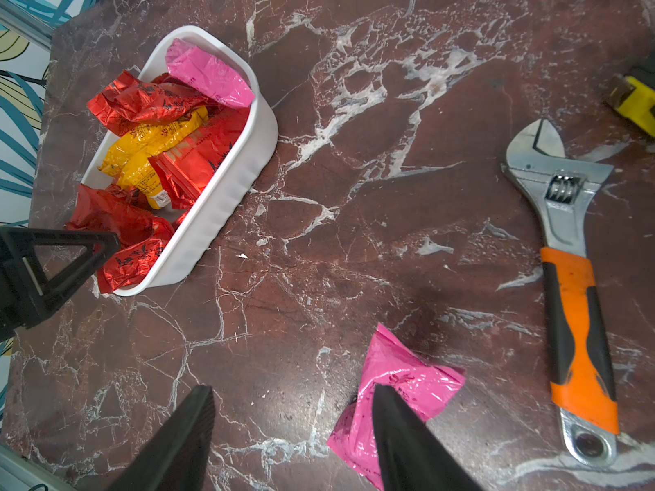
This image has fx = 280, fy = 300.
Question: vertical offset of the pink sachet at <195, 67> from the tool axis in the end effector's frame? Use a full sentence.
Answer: In the wrist camera image, the vertical offset of the pink sachet at <195, 67> from the gripper's pointing line is 4.1in up.

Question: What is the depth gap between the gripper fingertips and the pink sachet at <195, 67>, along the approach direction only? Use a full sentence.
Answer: Counting only the direction the gripper points, the pink sachet at <195, 67> is ahead of the jaw tips by 6.8in.

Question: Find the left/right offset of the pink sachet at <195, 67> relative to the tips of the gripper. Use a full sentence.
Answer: Lining my fingers up with the pink sachet at <195, 67> takes a sideways move of 2.8in to the left.

